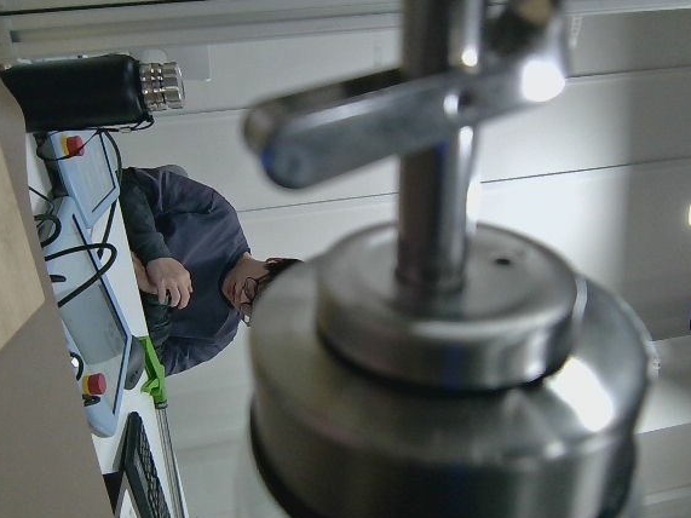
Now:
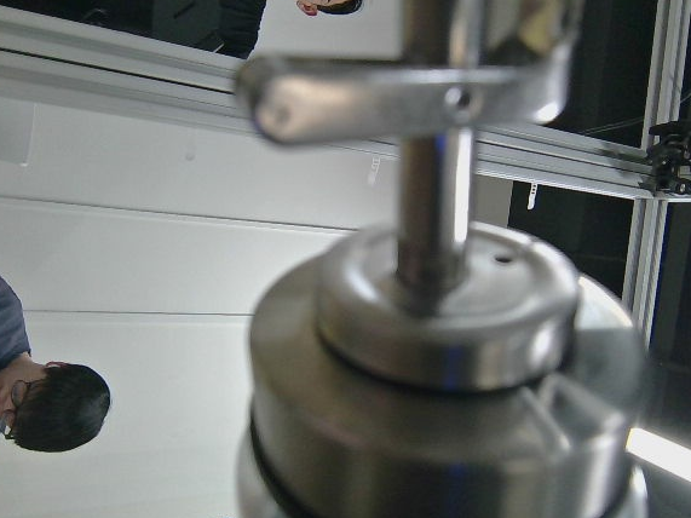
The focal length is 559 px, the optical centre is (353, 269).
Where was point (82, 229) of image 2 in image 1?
hidden
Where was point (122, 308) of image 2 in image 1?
[315, 199]
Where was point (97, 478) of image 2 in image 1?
hidden
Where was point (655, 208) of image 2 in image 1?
out of view
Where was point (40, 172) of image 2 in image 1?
[222, 83]
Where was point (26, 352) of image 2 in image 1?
[247, 252]
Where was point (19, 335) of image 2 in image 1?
[240, 238]
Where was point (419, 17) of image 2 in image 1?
on the gripper
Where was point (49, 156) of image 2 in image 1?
[226, 66]
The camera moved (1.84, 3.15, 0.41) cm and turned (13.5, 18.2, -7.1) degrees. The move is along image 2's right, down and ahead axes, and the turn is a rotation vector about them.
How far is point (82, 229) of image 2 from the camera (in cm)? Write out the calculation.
Same point in image 1: hidden, so can't triangulate
Depth ≈ 219.3 cm
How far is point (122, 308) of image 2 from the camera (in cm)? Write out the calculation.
Same point in image 1: (315, 199)
Lens distortion: small
With the camera's turn undone = (315, 199) rotated by (-13.5, -18.2, 7.1) degrees = (128, 316)
Disparity in y = 316 - 308 = 8 px, too small to triangulate
Depth ≈ 229.6 cm
